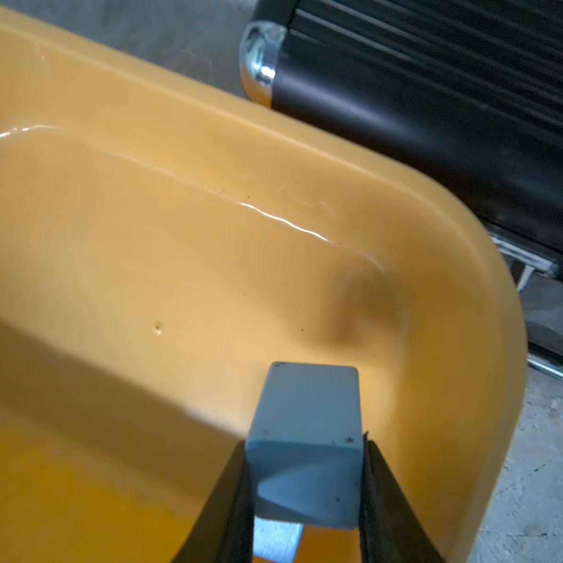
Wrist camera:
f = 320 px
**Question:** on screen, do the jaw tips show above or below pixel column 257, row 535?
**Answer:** Above.

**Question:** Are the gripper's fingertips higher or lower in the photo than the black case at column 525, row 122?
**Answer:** Lower.

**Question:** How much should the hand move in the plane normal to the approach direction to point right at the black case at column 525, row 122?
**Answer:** Right: 0.055 meters; up: 0.085 meters.

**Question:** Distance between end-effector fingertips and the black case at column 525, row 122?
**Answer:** 0.104 meters.

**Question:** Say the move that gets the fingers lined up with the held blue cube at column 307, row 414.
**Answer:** Right: 0.001 meters; up: 0.020 meters.

